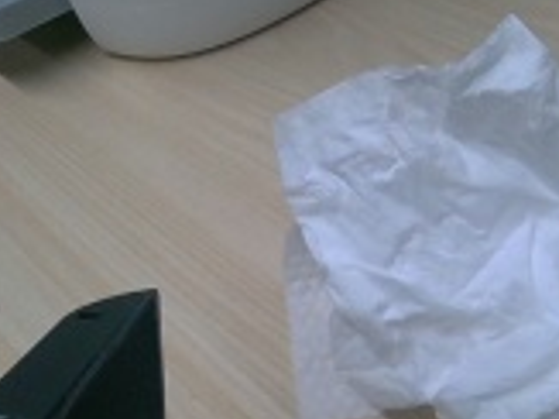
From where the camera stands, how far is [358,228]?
0.464 feet

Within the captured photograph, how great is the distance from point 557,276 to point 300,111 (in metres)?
0.057

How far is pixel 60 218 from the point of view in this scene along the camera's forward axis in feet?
0.732

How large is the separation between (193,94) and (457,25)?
0.090m

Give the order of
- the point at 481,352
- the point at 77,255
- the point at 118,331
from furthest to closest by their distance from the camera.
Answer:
the point at 77,255 → the point at 481,352 → the point at 118,331

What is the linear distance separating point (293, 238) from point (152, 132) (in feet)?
0.270

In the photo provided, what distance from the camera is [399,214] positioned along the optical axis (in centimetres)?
13.9

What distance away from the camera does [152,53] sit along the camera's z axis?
0.866 ft

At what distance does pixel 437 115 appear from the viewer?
0.448 feet

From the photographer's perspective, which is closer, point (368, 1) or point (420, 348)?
point (420, 348)

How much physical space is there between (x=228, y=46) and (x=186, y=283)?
10.4cm

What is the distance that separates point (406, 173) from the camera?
5.43 inches

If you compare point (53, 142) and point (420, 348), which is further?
point (53, 142)

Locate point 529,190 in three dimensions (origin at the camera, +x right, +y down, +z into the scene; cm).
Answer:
(4.7, -0.4, 13.7)

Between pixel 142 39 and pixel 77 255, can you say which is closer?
pixel 77 255

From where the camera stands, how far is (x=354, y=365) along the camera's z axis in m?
0.142

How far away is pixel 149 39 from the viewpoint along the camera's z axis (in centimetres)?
25.9

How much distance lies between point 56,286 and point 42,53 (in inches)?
4.64

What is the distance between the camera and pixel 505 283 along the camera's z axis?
0.435 ft

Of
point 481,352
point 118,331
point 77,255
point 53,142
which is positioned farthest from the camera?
point 53,142

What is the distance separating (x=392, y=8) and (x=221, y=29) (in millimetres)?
60

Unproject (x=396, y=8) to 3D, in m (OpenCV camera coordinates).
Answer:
(0.041, -0.069, 0.263)

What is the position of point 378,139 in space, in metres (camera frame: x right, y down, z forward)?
(0.019, -0.013, 0.139)
